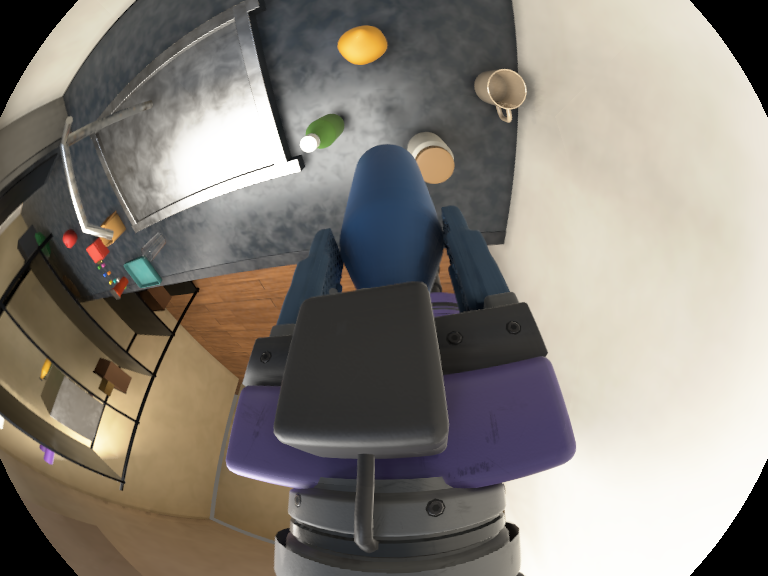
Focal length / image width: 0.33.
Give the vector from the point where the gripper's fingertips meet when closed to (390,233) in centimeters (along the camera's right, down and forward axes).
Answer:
(0.0, 0.5, -2.8)

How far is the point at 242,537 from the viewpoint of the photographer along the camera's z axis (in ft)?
6.018

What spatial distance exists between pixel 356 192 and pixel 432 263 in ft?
0.247

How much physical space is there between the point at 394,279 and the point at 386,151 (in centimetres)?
14.9

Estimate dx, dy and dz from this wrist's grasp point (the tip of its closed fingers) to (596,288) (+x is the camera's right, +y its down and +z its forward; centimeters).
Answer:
(34.3, 3.4, 15.6)

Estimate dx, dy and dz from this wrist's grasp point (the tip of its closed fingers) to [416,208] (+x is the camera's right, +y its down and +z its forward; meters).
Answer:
(0.015, -0.012, -0.018)

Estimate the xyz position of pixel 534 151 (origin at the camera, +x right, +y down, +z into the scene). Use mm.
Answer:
(332, -301, 433)

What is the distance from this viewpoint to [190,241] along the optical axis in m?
0.721

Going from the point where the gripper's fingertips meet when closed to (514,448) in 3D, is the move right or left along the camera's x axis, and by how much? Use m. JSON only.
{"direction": "right", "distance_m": 0.026}

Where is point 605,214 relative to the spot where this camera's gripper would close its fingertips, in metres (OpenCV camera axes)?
(0.328, -0.077, 0.110)

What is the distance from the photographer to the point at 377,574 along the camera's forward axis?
2.3cm

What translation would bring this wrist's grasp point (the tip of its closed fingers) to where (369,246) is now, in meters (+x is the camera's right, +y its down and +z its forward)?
(-0.011, 0.012, -0.027)

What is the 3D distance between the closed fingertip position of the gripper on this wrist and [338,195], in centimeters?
53.8

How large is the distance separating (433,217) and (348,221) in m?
0.050

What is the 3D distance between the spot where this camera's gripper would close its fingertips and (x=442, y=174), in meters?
0.371

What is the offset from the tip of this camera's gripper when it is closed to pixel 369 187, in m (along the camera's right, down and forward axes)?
(-0.013, -0.032, 0.000)

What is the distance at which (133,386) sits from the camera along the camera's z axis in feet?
5.784

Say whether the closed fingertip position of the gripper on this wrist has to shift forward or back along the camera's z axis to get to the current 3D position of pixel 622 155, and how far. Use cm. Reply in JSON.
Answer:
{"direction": "forward", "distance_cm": 4.1}

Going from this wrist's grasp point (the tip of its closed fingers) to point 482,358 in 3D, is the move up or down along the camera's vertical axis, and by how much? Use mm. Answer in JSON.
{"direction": "down", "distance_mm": 52}

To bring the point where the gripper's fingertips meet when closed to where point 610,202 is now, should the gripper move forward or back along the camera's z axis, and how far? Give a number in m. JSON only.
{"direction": "forward", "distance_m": 0.093}
